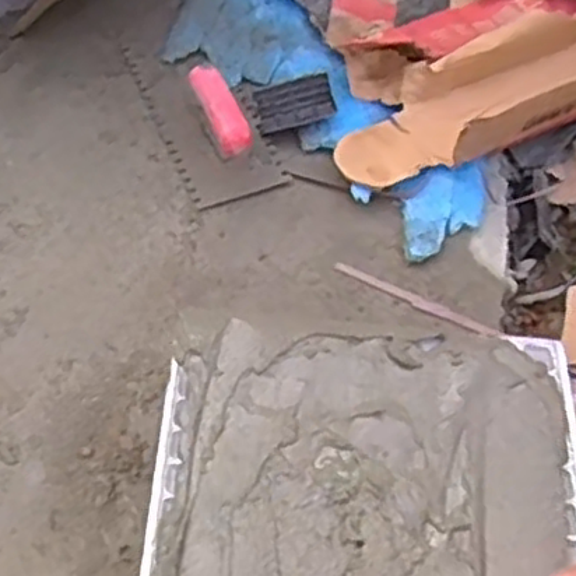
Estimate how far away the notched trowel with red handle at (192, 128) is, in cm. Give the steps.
Edge pixels: (130, 46), (214, 208)
Actual span ≈ 20.1 cm
Span in the image = √((214 - 130)² + (208 - 46)²) = 182 px
Focal length ≈ 850 px
Depth = focal length × actual span / span in the image = 850 × 20.1 / 182 = 93.9 cm
